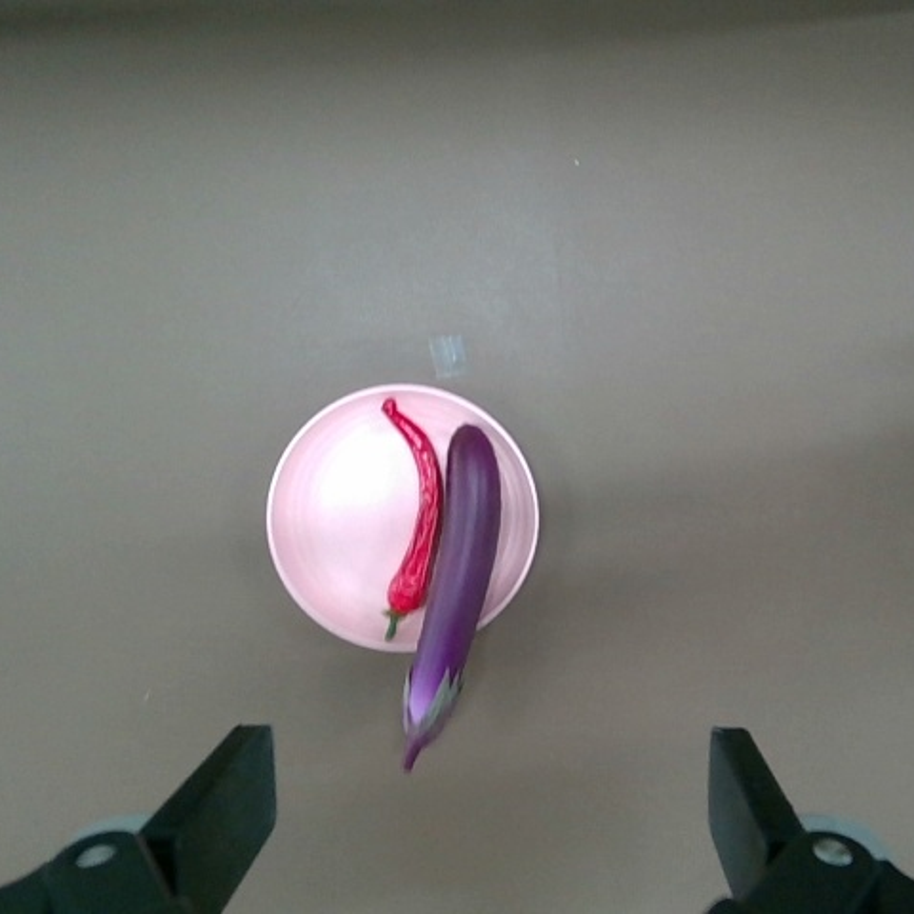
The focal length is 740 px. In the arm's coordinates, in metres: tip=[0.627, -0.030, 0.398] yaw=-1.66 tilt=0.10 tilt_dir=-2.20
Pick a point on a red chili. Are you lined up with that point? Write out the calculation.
Red chili: pixel (410, 585)
Going straight down, the gripper lands at: (482, 484)
Error right in the picture ≈ -0.055 m
Error up in the picture ≈ -0.077 m
Picture right, in the arm's axes = (cos(yaw), sin(yaw)) = (cos(-1.66), sin(-1.66)) = (-0.089, -0.996)
Picture up, in the arm's axes = (-sin(yaw), cos(yaw)) = (0.996, -0.089)
Move = error right · picture right + error up · picture up = -0.055 · (-0.089, -0.996) + (-0.077) · (0.996, -0.089) = (-0.072, 0.062) m
Goal = tip + move = (0.627, -0.030) + (-0.072, 0.062) = (0.555, 0.032) m
Distance to move = √((-0.072)² + 0.062²) = 0.095 m
Lined up (within 0.02 m)? 0.095 ≥ 0.02, so no
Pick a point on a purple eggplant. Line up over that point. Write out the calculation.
Purple eggplant: pixel (473, 476)
Going straight down, the gripper lands at: (482, 484)
Error right in the picture ≈ -0.007 m
Error up in the picture ≈ 0.005 m
Picture right, in the arm's axes = (cos(yaw), sin(yaw)) = (cos(-1.66), sin(-1.66)) = (-0.089, -0.996)
Picture up, in the arm's axes = (-sin(yaw), cos(yaw)) = (0.996, -0.089)
Move = error right · picture right + error up · picture up = -0.007 · (-0.089, -0.996) + 0.005 · (0.996, -0.089) = (0.006, 0.007) m
Goal = tip + move = (0.627, -0.030) + (0.006, 0.007) = (0.633, -0.023) m
Distance to move = √(0.006² + 0.007²) = 0.009 m
Already lined up (within 0.02 m)? 0.009 < 0.02, so yes
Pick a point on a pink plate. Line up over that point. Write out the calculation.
Pink plate: pixel (347, 490)
Going straight down, the gripper lands at: (482, 484)
Error right in the picture ≈ -0.102 m
Error up in the picture ≈ -0.009 m
Picture right, in the arm's axes = (cos(yaw), sin(yaw)) = (cos(-1.66), sin(-1.66)) = (-0.089, -0.996)
Picture up, in the arm's axes = (-sin(yaw), cos(yaw)) = (0.996, -0.089)
Move = error right · picture right + error up · picture up = -0.102 · (-0.089, -0.996) + (-0.009) · (0.996, -0.089) = (0.000, 0.102) m
Goal = tip + move = (0.627, -0.030) + (0.000, 0.102) = (0.627, 0.072) m
Distance to move = √(0.000² + 0.102²) = 0.102 m
Already lined up (within 0.02 m)? 0.102 ≥ 0.02, so no
